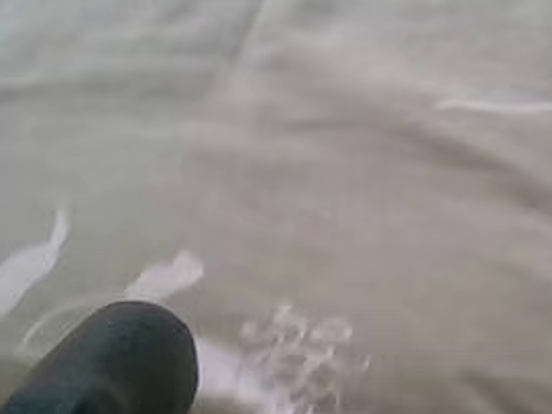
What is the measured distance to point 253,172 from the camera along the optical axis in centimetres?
33.3

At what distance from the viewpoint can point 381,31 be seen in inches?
14.02

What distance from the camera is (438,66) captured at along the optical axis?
1.122ft

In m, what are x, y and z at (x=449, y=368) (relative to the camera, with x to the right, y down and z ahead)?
(0.061, 0.057, 0.284)

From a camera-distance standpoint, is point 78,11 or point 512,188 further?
point 78,11

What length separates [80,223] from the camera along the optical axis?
34.4 cm

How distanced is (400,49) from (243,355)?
5.67 inches

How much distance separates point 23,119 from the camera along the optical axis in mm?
375

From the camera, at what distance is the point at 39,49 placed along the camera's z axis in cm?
39.0

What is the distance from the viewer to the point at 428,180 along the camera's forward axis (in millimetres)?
317

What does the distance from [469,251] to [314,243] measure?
58 millimetres

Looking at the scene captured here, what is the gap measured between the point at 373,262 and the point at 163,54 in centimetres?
13.8

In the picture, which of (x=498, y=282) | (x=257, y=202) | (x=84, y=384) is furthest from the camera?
(x=257, y=202)

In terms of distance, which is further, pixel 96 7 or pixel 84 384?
pixel 96 7

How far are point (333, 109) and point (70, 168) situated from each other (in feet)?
0.36

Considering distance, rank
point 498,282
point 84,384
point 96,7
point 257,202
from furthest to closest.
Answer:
point 96,7 > point 257,202 > point 498,282 > point 84,384

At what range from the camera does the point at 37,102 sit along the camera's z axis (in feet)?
1.24

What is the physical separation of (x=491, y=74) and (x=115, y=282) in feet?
0.56

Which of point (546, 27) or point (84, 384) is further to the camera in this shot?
point (546, 27)

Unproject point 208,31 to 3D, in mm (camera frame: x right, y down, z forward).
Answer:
(-28, -75, 374)

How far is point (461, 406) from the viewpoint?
0.918 ft

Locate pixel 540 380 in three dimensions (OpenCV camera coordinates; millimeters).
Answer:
(92, 60, 272)

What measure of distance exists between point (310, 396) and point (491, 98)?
0.14 metres
